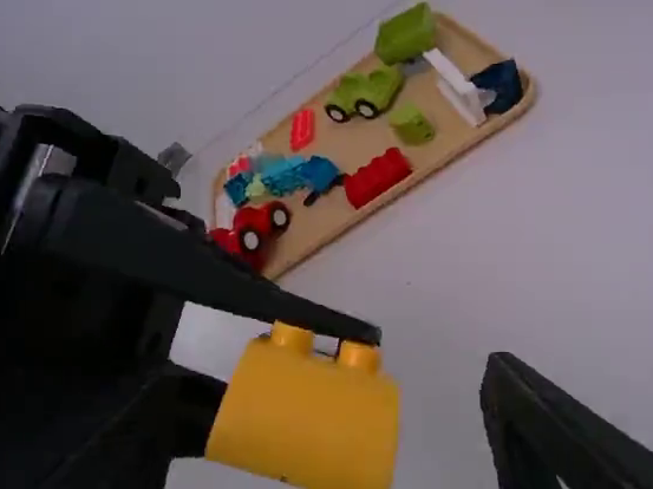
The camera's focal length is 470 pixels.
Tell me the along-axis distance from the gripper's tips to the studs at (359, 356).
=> 5 millimetres
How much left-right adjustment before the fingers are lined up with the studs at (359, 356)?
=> right 6 millimetres
